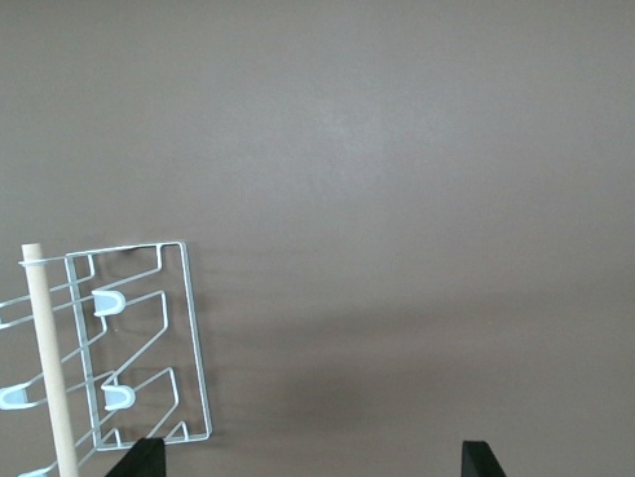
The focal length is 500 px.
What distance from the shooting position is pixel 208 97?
54.1 cm

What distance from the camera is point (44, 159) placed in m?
0.558

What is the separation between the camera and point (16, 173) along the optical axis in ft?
1.839

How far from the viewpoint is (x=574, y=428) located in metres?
0.537

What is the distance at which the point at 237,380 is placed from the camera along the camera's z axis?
1.837ft

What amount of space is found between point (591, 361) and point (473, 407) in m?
0.140

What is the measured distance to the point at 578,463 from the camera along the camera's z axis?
21.24 inches

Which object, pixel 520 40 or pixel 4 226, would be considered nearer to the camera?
pixel 520 40

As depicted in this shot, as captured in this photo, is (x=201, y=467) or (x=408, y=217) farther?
(x=201, y=467)

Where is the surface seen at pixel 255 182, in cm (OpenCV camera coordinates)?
(-6.5, -5.9, 54.4)

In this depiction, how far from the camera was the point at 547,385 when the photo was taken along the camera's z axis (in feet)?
1.760

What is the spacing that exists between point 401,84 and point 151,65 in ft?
0.863

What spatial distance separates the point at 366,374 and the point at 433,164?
0.240 metres

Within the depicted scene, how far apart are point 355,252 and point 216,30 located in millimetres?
274

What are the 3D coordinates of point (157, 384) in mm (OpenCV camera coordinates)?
(-179, 164, 566)

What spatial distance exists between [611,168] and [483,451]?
48.8 cm

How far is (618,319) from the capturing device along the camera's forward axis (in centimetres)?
52.7

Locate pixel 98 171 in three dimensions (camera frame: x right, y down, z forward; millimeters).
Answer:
(-234, -72, 554)

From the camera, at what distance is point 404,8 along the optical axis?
522 mm

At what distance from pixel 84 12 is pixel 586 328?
2.082 feet
